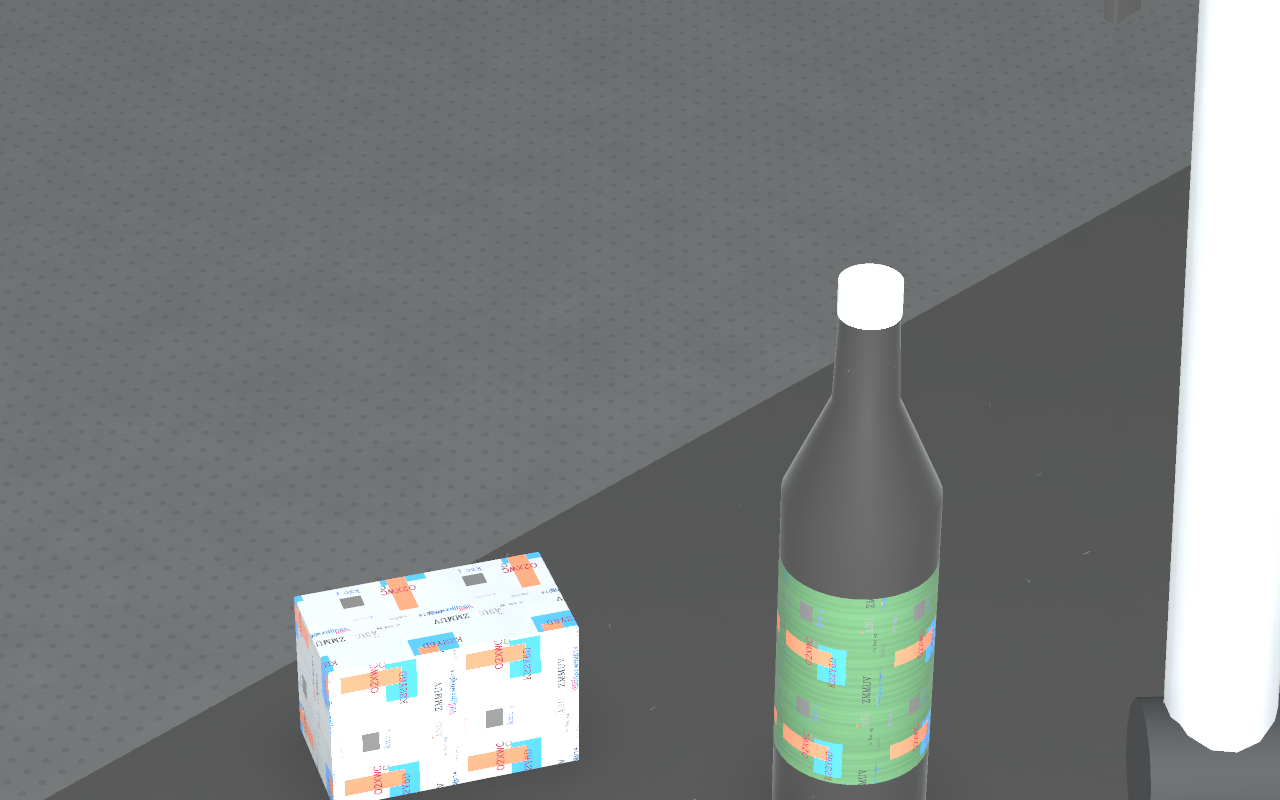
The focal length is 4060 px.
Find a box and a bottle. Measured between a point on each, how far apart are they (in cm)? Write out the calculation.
Box: pixel (438, 678), depth ≈ 197.4 cm
Bottle: pixel (858, 573), depth ≈ 188.3 cm
Offset across the image ≈ 20.7 cm
Depth offset = 197.4 - 188.3 = 9.1 cm
Distance = √(offset across the image² + depth offset²) = √(20.7² + 9.1²) = 22.6 cm
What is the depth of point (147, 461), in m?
3.60
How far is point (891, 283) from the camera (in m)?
1.84
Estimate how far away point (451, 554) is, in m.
3.49
